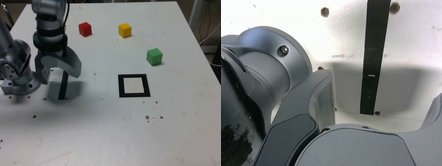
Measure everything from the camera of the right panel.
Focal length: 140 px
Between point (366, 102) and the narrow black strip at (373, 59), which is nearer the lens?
narrow black strip at (373, 59)

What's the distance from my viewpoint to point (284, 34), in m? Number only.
0.147

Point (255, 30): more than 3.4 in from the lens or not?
yes

